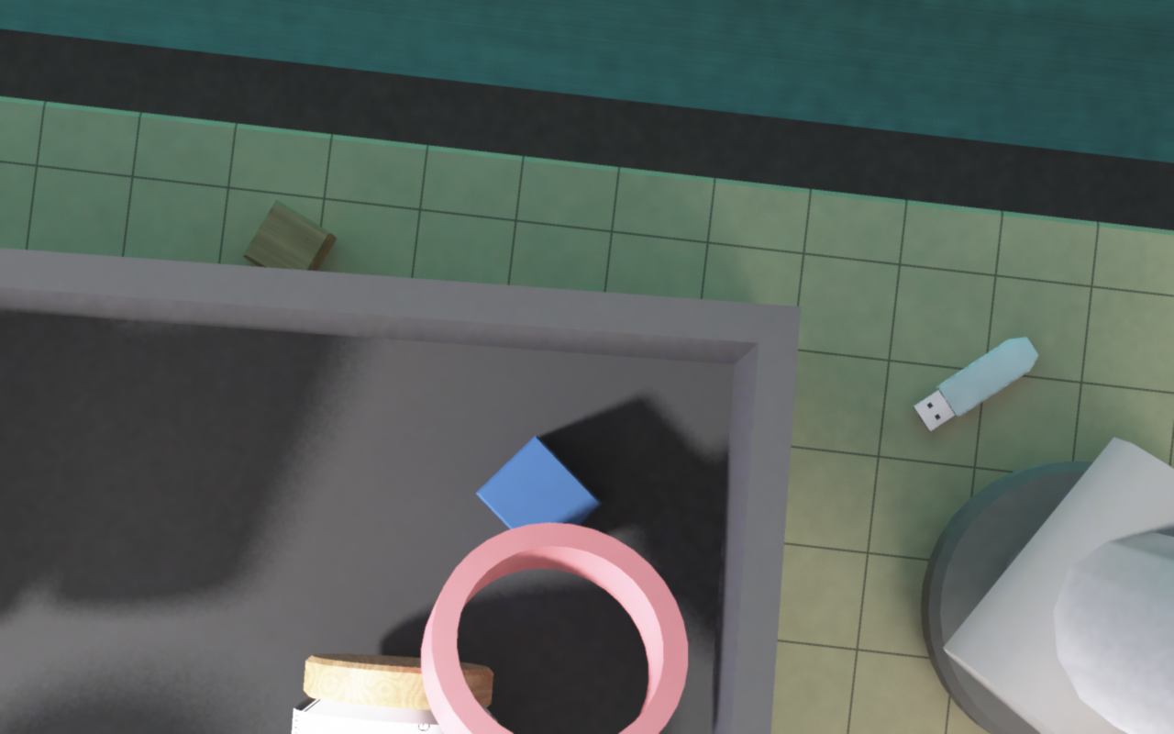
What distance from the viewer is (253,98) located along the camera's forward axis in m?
1.852

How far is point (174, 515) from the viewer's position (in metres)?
1.191

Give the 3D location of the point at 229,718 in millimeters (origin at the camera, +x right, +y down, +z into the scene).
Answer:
(-138, 136, 1188)

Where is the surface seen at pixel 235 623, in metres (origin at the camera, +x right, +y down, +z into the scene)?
(-0.136, 0.099, 1.189)

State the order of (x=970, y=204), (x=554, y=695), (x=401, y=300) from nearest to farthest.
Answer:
1. (x=401, y=300)
2. (x=554, y=695)
3. (x=970, y=204)

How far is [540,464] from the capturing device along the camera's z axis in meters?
1.156

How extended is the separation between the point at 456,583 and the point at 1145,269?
303 mm

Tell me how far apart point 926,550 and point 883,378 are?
6.9cm

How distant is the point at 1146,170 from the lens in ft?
6.073

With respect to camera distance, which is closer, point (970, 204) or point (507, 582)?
point (507, 582)

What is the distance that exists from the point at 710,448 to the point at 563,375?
0.208ft

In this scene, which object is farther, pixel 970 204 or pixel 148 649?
pixel 970 204

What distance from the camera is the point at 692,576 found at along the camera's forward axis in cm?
119.0

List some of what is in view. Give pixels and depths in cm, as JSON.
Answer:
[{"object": "plug", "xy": [977, 382], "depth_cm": 118.9}, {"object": "jar", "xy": [374, 695], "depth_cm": 111.6}]

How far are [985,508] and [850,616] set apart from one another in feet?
0.238

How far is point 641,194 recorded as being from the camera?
47.26 inches

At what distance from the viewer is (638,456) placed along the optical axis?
3.912 ft

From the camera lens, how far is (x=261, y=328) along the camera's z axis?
1186mm
